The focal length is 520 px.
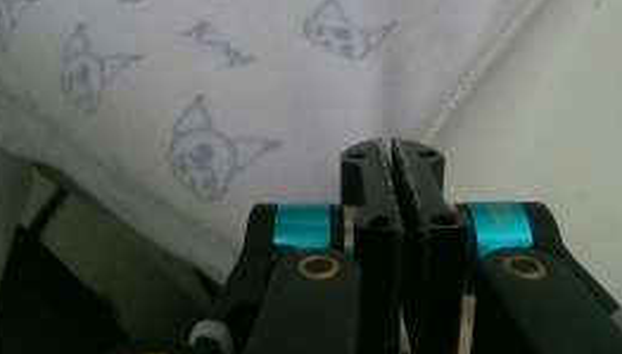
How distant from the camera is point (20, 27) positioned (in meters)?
0.181

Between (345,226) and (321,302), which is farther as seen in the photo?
(345,226)

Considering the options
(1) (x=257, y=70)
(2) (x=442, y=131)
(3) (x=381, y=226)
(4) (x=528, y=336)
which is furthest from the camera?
(1) (x=257, y=70)

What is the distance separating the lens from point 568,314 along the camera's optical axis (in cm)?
5.9

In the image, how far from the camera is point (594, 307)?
0.195ft

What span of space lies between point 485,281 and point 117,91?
133 millimetres

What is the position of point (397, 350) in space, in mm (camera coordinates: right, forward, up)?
(14, 84, -28)

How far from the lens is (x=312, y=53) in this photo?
0.521ft

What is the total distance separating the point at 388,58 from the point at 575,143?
5.8cm

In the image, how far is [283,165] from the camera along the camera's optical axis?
0.132 meters

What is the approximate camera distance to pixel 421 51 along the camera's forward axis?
5.95 inches

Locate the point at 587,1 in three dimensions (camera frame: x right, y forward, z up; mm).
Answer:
(89, 159, 56)

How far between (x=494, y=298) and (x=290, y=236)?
32 mm

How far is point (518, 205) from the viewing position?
82 millimetres

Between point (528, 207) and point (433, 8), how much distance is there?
0.099m

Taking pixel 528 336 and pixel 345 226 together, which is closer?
pixel 528 336

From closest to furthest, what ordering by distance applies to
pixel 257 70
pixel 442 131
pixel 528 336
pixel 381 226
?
pixel 528 336, pixel 381 226, pixel 442 131, pixel 257 70

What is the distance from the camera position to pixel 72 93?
0.557 ft

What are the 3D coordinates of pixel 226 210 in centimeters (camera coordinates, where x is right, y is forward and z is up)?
(-2.1, 13.3, -0.8)

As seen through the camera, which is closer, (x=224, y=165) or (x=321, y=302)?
(x=321, y=302)

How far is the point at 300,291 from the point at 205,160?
3.19 inches

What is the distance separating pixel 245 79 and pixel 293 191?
1.76 inches

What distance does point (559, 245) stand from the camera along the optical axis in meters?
0.076
